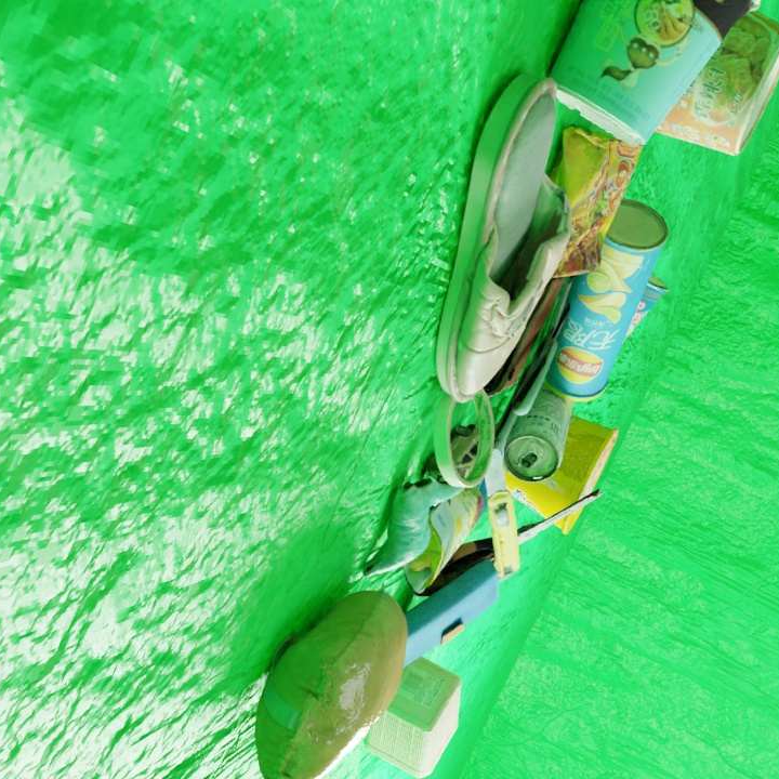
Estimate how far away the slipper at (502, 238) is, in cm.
68.4
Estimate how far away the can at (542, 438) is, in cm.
101.8
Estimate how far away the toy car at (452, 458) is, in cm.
86.4
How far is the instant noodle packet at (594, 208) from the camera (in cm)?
80.5
